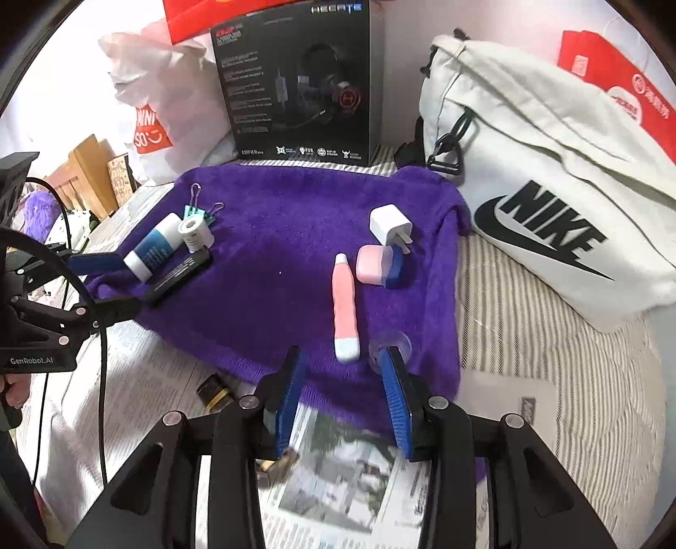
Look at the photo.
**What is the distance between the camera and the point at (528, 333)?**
0.177m

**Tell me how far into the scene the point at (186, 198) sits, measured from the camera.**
0.276m

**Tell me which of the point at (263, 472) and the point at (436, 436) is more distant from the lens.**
the point at (263, 472)

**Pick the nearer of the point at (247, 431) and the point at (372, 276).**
the point at (247, 431)

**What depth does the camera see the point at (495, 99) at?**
0.150m

